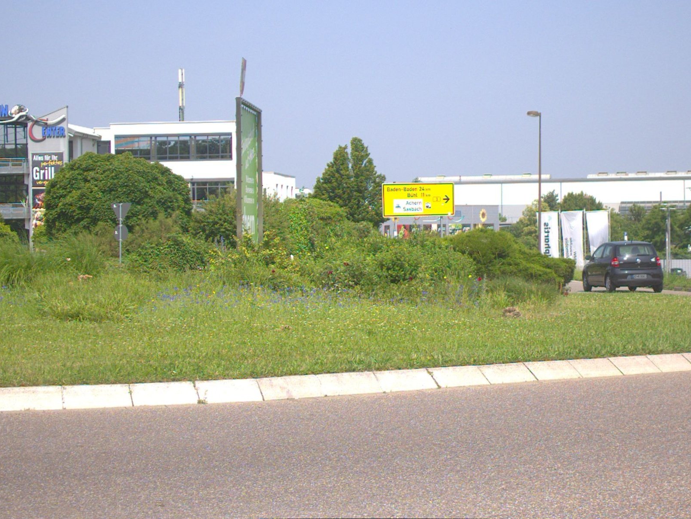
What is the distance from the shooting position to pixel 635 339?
604 inches

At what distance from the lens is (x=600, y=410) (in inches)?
436

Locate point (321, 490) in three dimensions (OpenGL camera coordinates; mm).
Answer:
(-127, -1233, -7977)

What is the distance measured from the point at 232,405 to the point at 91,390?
1.08 m

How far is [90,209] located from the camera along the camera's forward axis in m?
59.4

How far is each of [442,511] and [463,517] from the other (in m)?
0.13

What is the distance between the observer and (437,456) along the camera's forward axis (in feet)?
30.0

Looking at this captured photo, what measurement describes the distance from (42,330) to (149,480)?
23.3ft

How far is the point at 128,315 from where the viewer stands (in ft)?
53.3

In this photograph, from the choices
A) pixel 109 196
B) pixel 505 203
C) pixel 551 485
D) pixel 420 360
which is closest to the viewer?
pixel 551 485

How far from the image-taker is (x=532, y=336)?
15.3 metres

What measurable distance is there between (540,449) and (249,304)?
7.80 metres

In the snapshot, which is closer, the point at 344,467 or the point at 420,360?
the point at 344,467

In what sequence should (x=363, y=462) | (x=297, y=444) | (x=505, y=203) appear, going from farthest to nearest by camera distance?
(x=505, y=203), (x=297, y=444), (x=363, y=462)

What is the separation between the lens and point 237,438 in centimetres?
973

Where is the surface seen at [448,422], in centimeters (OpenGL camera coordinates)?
(72, -113, -1039)

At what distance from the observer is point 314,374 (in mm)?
12053

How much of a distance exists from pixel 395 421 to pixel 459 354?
2780mm

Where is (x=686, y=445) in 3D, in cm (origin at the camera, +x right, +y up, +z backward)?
(220, -119, -954)

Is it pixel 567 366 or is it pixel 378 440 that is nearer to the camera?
pixel 378 440

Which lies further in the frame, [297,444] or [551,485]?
[297,444]

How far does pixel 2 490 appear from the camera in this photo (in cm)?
812

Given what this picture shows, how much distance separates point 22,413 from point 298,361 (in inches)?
108
